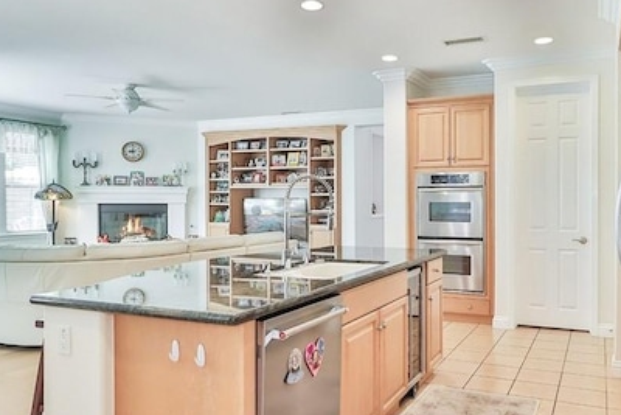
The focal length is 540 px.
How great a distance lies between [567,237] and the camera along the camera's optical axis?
489 cm

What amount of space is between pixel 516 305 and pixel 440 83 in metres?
2.57

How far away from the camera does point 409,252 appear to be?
143 inches

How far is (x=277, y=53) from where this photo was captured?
514 centimetres

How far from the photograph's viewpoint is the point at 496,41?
452cm

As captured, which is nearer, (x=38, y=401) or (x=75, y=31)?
(x=38, y=401)

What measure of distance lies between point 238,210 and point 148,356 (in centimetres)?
684

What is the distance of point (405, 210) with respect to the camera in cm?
561

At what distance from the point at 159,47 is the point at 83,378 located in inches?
146

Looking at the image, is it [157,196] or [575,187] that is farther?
[157,196]

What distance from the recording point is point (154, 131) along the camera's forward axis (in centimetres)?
918

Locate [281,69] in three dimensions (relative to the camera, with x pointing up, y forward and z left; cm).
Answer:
(139, 568, 27)

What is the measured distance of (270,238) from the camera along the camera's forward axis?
6375 mm

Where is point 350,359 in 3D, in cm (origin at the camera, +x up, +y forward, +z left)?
(-68, 238, -18)

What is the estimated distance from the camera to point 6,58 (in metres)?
5.59

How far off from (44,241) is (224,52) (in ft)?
16.9

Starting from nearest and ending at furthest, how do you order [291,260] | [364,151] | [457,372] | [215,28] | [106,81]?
1. [291,260]
2. [457,372]
3. [215,28]
4. [106,81]
5. [364,151]

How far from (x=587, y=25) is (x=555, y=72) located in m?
0.82

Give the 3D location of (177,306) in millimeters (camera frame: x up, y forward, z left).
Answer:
(-326, 1806, 423)

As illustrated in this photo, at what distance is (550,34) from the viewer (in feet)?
14.1

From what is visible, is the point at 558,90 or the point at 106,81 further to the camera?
the point at 106,81

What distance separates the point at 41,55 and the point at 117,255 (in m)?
2.08

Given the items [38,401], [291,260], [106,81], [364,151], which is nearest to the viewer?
[38,401]
